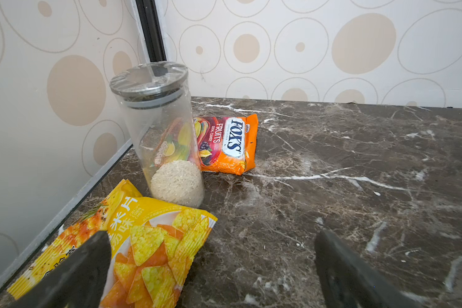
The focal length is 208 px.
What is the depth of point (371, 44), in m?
0.395
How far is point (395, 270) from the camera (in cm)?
18.0
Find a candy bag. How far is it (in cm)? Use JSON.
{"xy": [224, 145], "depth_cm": 29.7}
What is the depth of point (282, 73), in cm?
46.5
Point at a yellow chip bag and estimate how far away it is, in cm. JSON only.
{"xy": [150, 248], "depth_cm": 17.8}
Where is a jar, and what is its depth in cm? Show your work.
Position in the image: (162, 137)
Edge pixels: (132, 140), (195, 132)
Span in the image = √((195 − 132)² + (140 − 132)²) = 64 px
Physical span ≈ 6.0 cm
Depth = focal length × physical span ÷ span in the image = 208 × 6.0 ÷ 64 = 19.5 cm
